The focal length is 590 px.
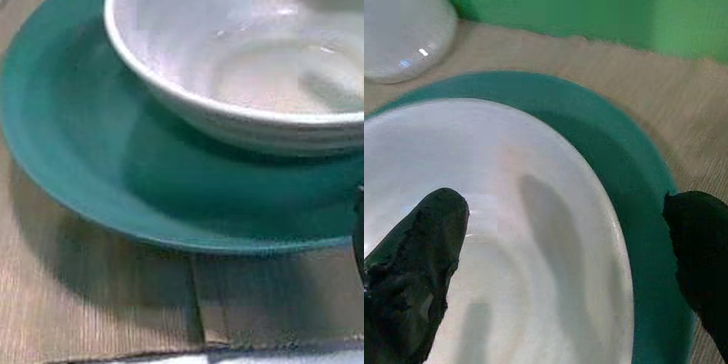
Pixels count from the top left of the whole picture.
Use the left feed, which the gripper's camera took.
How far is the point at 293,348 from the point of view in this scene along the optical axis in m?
0.200

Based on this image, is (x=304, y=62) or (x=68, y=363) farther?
(x=304, y=62)

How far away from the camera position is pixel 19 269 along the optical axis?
22.8 centimetres

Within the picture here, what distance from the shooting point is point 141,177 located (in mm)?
236

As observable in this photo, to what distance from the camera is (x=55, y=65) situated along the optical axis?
27.3 cm

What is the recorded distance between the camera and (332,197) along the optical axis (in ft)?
0.715

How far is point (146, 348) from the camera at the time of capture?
204 mm

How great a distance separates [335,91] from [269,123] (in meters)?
0.085

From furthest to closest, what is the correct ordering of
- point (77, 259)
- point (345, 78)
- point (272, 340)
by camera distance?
point (345, 78)
point (77, 259)
point (272, 340)

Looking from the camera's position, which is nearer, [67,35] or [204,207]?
[204,207]

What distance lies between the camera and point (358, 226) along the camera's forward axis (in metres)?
0.102

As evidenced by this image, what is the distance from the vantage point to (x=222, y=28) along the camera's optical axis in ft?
0.912

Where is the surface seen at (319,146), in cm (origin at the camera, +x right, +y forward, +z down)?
(4.5, 19.8, -1.2)

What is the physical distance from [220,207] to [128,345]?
60 mm

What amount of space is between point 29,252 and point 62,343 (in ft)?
0.139

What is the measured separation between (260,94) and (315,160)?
0.043m

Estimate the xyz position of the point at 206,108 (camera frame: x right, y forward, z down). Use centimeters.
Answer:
(0.8, 18.9, -2.4)

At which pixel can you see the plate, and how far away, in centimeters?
(85, 159), 23.8 centimeters
